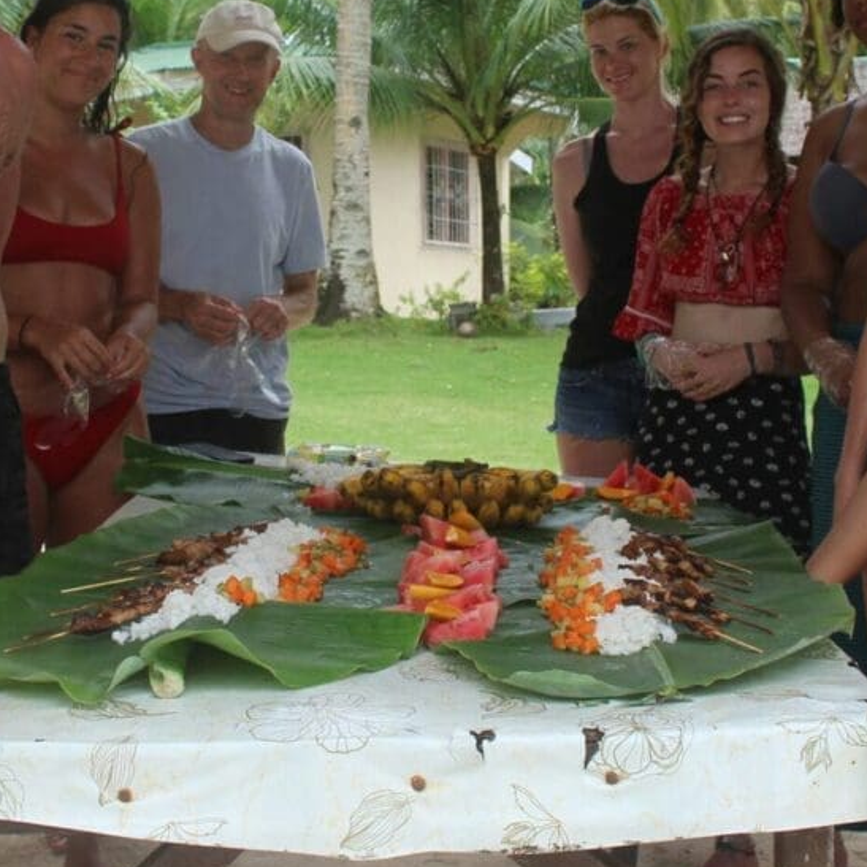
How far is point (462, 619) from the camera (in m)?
2.619
